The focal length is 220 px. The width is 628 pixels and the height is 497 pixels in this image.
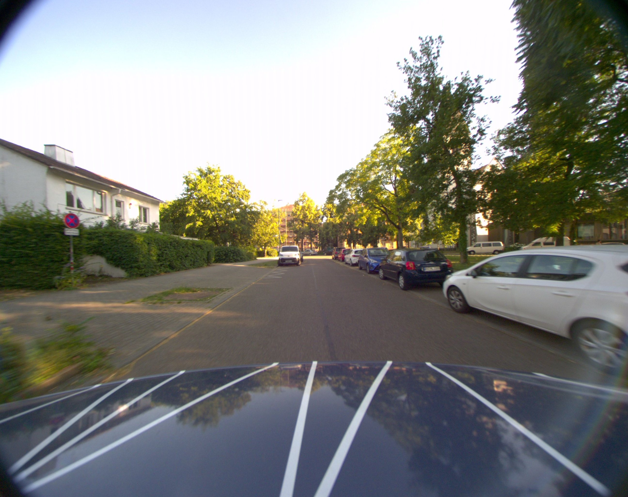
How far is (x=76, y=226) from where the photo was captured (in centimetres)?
872

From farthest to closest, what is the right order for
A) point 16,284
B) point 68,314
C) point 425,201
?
point 425,201 > point 16,284 > point 68,314

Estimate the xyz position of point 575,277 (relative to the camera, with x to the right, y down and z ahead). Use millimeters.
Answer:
(3456, 349, 2925)

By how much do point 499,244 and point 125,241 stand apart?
42650mm

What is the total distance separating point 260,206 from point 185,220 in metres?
14.2

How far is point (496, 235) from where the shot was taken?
4112 cm

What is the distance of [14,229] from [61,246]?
1543mm

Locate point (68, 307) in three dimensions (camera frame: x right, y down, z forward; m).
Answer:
(-7.13, 1.63, 6.36)

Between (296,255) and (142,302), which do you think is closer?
(142,302)

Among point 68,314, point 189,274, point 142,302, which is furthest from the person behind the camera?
point 189,274

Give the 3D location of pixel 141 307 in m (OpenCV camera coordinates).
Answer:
(-4.97, 1.62, 6.31)

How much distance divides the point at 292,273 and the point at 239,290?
588 centimetres

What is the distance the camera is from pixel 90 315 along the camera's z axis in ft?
18.4

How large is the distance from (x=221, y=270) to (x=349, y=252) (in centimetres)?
1082

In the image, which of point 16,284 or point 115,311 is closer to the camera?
point 115,311

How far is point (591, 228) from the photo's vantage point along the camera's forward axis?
3134cm

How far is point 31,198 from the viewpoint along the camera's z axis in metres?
11.4

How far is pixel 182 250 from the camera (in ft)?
50.9

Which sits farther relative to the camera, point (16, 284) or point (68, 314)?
point (16, 284)

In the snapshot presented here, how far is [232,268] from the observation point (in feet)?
62.1

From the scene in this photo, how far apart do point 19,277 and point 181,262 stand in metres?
7.36

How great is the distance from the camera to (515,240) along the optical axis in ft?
136

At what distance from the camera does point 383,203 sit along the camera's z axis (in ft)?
79.3
